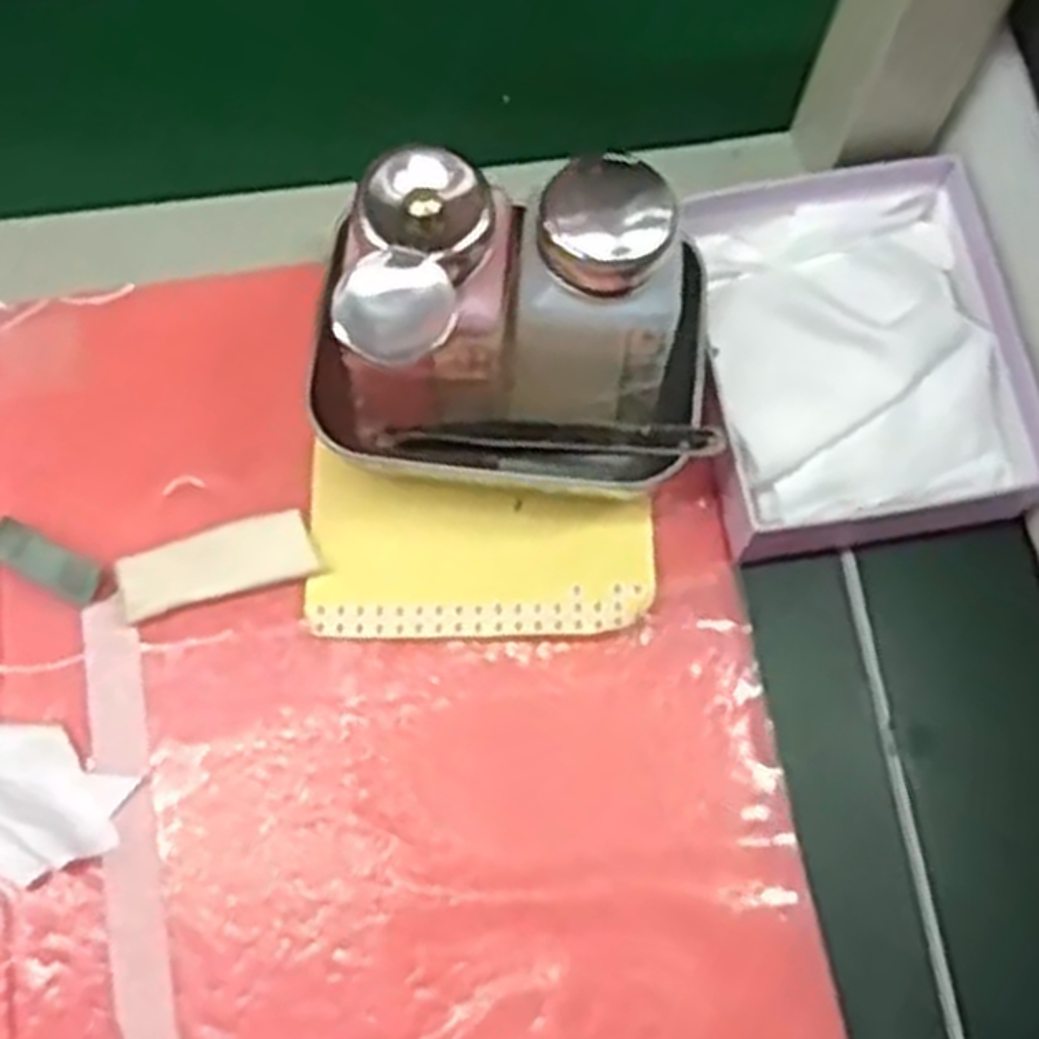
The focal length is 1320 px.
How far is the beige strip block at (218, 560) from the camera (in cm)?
46.6
